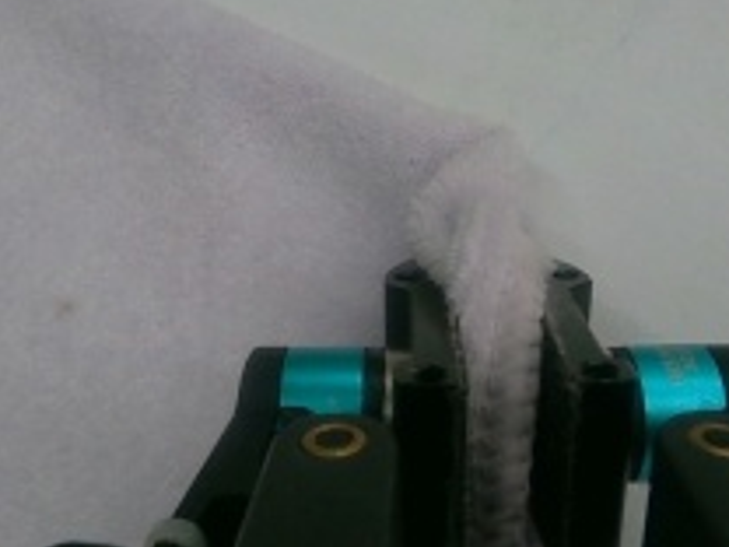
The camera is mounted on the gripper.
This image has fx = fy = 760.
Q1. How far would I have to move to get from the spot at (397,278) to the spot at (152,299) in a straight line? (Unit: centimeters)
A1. roughly 4.8 cm

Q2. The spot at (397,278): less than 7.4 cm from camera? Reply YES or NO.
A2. NO

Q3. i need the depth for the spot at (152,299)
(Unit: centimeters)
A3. The spot at (152,299) sits about 12.6 cm away.

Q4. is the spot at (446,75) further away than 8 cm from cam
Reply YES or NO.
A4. YES

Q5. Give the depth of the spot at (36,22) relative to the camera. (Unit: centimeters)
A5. The depth is 16.2 cm.

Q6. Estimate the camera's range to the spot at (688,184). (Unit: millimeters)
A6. Approximately 121 mm.

